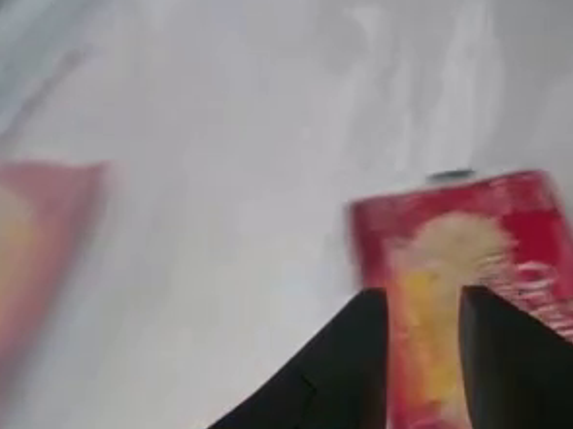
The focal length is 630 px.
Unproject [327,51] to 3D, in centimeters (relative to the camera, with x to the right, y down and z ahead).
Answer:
(2.9, -11.1, 42.8)

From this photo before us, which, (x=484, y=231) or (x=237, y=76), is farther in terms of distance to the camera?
(x=237, y=76)

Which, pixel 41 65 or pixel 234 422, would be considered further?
pixel 41 65

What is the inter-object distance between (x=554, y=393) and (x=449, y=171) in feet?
0.952

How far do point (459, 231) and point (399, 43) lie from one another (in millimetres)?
180

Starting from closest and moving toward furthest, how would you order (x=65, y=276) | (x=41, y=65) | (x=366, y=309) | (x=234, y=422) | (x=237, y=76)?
1. (x=234, y=422)
2. (x=366, y=309)
3. (x=41, y=65)
4. (x=65, y=276)
5. (x=237, y=76)

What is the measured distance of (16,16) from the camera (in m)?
0.203

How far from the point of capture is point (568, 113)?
0.364 metres

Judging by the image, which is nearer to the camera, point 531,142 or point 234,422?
point 234,422

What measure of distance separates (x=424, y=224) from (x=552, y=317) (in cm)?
7.5

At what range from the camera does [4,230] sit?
13.63 inches

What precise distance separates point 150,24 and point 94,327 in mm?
251

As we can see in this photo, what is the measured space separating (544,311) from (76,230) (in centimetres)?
24.0

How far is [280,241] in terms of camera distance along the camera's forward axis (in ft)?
1.077

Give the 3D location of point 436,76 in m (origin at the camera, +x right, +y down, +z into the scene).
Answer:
(0.097, -0.089, 0.399)

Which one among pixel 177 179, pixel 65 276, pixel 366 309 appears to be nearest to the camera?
pixel 366 309

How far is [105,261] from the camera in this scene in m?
0.334

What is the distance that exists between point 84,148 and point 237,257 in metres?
0.130

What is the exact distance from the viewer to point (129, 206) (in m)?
0.356

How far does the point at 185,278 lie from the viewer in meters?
0.321

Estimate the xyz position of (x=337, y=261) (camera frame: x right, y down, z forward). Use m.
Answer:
(0.026, 0.023, 0.317)

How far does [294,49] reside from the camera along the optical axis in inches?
17.06

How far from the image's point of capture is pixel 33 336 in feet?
1.011
